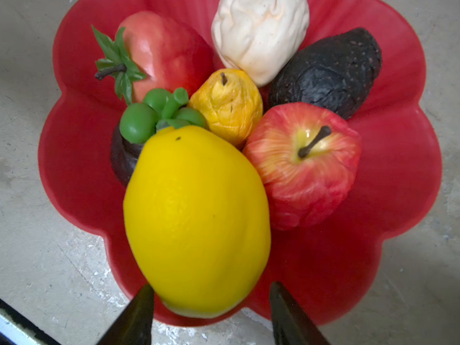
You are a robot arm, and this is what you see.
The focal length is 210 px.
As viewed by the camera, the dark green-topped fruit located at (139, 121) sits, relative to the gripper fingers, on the left.
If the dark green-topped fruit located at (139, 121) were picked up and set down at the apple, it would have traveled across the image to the right.
